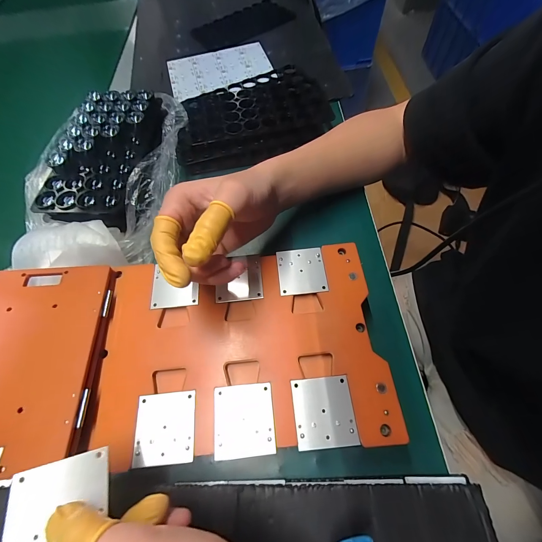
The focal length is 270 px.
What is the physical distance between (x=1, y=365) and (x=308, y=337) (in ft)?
0.784

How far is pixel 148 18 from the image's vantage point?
658 millimetres

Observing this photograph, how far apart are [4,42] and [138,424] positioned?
1.046 meters

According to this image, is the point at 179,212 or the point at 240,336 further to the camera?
the point at 240,336

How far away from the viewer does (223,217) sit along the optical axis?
0.180 meters

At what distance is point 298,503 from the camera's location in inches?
7.66

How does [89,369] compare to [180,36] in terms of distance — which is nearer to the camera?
[89,369]

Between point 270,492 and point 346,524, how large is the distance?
0.055 meters

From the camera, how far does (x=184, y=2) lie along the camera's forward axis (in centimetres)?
65.5

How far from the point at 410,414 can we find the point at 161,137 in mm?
415

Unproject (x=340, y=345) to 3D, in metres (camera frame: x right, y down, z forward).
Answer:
(0.057, 0.062, 0.227)

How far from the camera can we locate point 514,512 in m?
0.325

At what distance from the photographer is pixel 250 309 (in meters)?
0.247

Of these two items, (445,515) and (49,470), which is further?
(445,515)

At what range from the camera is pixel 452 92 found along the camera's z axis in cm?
26.6

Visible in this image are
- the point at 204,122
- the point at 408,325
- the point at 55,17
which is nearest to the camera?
the point at 204,122

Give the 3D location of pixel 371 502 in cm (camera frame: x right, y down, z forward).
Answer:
(7.2, 16.5, 19.4)

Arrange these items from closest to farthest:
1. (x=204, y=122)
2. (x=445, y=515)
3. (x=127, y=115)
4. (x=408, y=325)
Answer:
1. (x=445, y=515)
2. (x=127, y=115)
3. (x=204, y=122)
4. (x=408, y=325)

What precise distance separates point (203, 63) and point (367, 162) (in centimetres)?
38.1

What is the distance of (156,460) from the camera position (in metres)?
0.195

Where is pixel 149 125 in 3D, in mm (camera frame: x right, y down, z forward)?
(-153, -182, 341)

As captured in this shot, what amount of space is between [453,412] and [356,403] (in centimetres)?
28.4

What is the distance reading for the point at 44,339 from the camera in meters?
0.219
